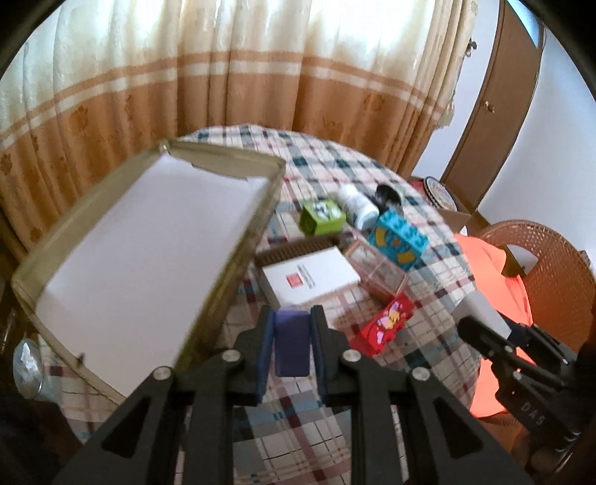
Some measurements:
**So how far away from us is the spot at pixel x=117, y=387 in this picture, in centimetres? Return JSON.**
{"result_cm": 11}

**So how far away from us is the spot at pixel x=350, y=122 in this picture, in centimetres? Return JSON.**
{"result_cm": 68}

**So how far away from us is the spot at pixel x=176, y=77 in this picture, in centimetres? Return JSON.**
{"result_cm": 38}

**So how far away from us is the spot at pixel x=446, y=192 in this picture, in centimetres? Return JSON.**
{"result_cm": 101}

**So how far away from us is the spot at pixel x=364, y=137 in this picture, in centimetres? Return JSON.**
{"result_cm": 77}

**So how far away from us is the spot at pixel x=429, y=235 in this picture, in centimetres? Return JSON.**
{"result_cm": 29}

